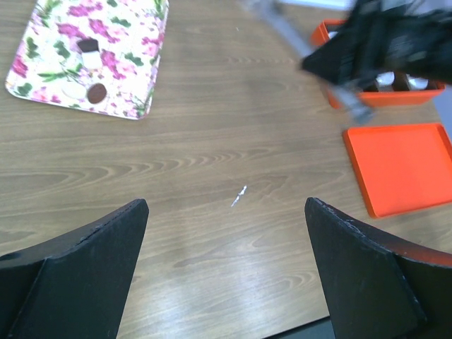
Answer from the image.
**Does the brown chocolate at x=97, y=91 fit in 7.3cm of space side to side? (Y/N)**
Y

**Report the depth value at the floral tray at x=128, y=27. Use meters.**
0.519m

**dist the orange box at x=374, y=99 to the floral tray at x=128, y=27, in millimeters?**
541mm

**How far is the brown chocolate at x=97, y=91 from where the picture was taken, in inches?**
18.1in

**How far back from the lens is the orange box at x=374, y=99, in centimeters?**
61.7cm

